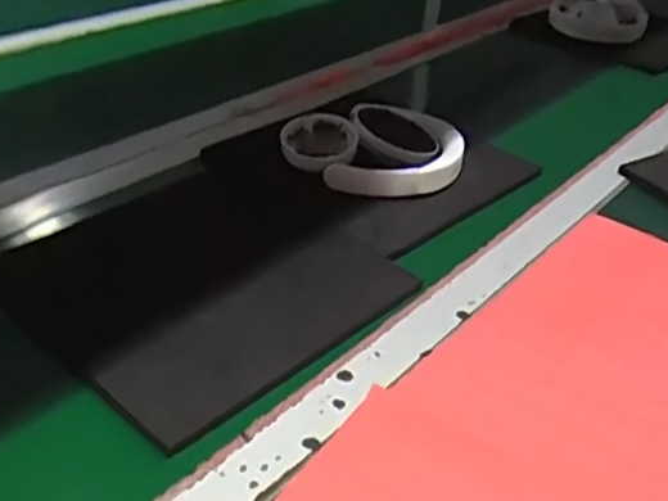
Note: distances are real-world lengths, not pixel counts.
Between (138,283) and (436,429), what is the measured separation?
0.291 m

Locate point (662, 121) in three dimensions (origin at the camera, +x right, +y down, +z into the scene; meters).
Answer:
(0.424, -0.167, 0.965)

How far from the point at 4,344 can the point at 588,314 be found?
1.458 ft

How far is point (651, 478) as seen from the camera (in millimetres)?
472

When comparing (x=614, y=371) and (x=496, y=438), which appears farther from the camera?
(x=614, y=371)

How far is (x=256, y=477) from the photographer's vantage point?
1.498 ft

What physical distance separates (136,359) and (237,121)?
1.361 ft

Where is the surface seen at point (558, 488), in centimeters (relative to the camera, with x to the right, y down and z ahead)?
(13.7, 14.6, 45.8)

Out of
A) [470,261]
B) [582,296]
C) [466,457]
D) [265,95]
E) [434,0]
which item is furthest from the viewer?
[434,0]

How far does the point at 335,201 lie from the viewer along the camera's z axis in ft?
2.271

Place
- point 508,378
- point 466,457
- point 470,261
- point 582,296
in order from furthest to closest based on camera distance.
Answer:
point 470,261, point 582,296, point 508,378, point 466,457

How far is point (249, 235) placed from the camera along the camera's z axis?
0.671 m

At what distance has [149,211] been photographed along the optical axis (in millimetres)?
666

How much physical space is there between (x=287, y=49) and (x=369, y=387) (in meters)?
0.804

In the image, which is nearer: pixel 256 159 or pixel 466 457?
pixel 466 457

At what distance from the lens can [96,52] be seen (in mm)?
1029

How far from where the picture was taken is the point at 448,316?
1.957 feet

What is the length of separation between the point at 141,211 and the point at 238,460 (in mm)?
281

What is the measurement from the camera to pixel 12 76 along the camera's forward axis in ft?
3.264

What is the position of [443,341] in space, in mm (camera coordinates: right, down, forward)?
(83, 68, 564)

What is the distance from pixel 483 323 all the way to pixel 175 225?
281 mm

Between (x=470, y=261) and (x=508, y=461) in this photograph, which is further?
(x=470, y=261)

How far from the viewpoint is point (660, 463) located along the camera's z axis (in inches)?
18.88
